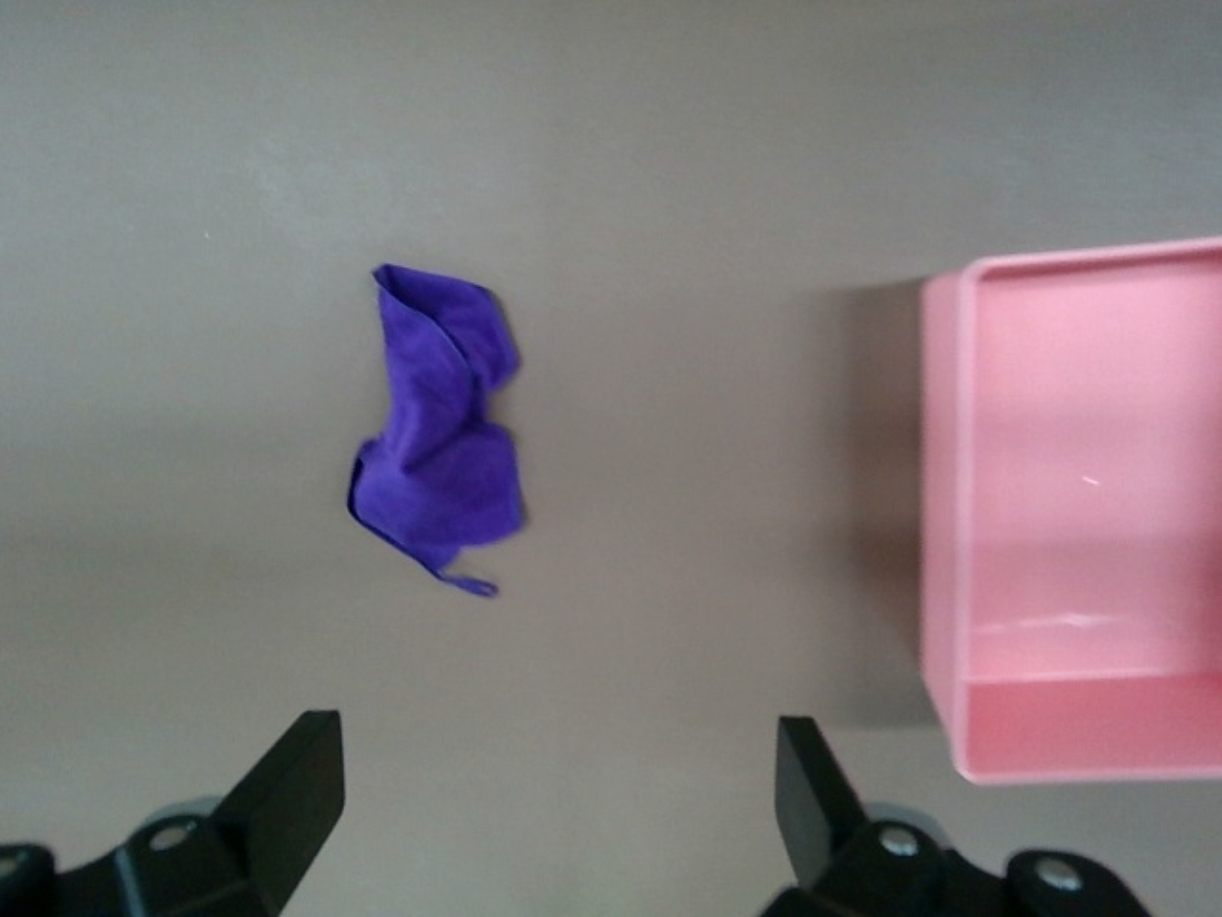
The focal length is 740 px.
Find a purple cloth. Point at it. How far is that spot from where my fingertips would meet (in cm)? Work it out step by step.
Where the fingertips would meet: at (567, 730), depth ≈ 16.4 cm
Purple cloth: at (434, 482), depth ≈ 47.9 cm
Forward = object depth - fingertip depth = 47.9 - 16.4 = 31.5 cm
Right of the fingertips ≈ -10.7 cm
Down from the fingertips ≈ -4.6 cm
Total distance = √(forward² + right² + down²) = √(31.5² + (-10.7)² + (-4.6)²) = 33.6 cm
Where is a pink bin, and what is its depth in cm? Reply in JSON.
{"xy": [1072, 616], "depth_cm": 53.1}
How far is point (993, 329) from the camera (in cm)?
48.7
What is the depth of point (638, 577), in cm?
55.4
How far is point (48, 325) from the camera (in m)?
0.544
